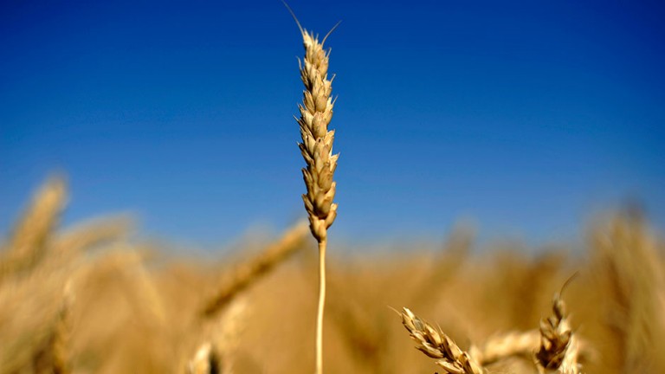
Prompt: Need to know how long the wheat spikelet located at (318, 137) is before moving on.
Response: approx. 8.5 centimetres

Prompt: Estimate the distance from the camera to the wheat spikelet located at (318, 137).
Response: approx. 24.6 centimetres

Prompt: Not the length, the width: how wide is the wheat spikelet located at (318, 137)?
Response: approx. 1.3 centimetres

